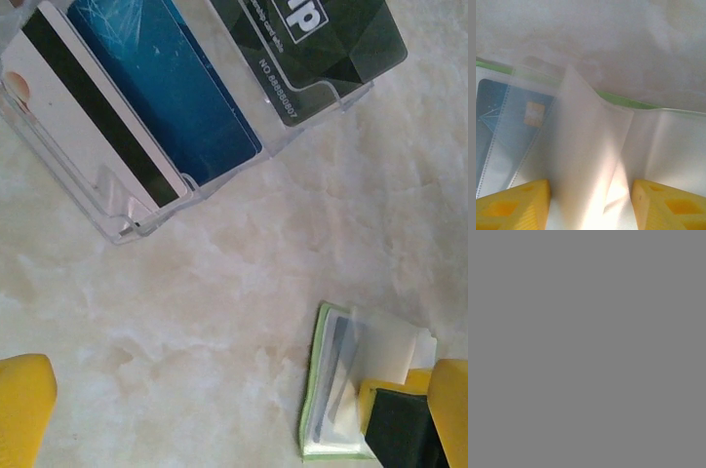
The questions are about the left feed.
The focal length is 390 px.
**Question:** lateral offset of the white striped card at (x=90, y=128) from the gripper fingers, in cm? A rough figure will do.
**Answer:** Probably 6 centimeters left.

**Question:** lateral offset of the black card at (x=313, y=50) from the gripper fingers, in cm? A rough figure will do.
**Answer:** Probably 3 centimeters right.

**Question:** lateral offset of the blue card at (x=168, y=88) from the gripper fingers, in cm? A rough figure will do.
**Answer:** Probably 3 centimeters left.

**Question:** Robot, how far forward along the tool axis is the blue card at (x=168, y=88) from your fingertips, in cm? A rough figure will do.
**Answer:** Something like 9 centimeters.

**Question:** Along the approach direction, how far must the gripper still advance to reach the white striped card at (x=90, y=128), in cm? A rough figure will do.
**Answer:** Estimated 9 centimeters.

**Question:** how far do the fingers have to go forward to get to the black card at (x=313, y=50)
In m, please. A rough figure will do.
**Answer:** About 0.10 meters.

